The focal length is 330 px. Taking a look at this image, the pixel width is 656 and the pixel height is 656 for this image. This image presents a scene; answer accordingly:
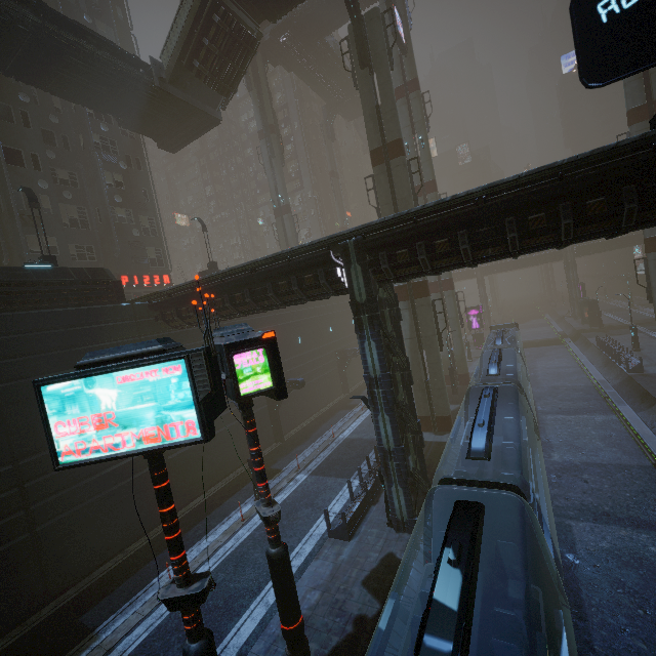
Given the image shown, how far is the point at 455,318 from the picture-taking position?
30.4m

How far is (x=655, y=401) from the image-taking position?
68.7ft

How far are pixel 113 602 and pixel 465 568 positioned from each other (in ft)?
48.1

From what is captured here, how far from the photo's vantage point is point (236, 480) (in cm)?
2092

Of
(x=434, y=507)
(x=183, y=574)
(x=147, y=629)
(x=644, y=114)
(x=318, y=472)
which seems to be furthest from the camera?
(x=644, y=114)

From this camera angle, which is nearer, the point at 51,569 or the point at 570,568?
the point at 570,568

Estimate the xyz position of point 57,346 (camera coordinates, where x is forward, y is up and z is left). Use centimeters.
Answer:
(1470, -85, 1211)

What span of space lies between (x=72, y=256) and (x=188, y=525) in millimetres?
22188

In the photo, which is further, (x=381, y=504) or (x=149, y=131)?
(x=149, y=131)

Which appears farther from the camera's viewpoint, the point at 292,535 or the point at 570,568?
the point at 292,535

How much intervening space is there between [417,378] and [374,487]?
8.34 meters

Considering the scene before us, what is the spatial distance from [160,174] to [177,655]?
83.6 m

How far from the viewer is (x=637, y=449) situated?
17.8 meters

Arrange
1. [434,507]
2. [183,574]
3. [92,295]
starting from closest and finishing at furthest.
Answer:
[183,574] < [434,507] < [92,295]

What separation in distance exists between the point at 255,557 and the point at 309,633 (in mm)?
4464

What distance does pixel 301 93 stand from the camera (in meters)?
58.2

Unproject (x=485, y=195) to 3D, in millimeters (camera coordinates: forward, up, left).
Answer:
(10195, 4126, -4891)

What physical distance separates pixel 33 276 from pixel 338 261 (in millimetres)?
13876

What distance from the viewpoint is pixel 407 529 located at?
13289 millimetres

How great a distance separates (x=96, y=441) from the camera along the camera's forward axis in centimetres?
534

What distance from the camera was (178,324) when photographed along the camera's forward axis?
60.2ft

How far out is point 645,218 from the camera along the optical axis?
8719 mm

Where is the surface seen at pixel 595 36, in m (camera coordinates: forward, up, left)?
(6.57, 5.84, -5.35)
